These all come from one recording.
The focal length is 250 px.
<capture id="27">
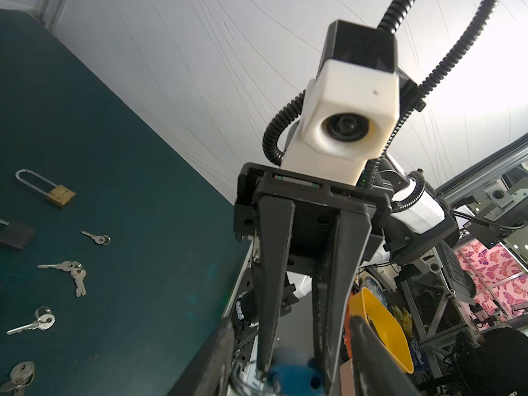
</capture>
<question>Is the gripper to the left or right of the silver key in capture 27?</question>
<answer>right</answer>
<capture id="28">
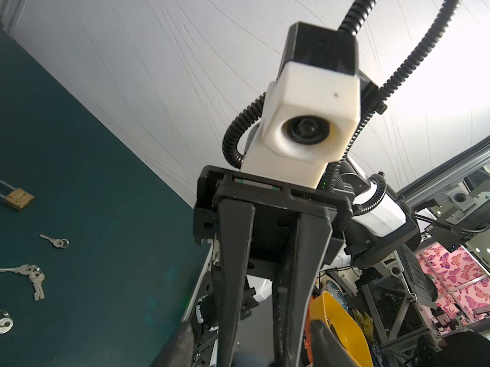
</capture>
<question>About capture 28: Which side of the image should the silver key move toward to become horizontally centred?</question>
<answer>right</answer>
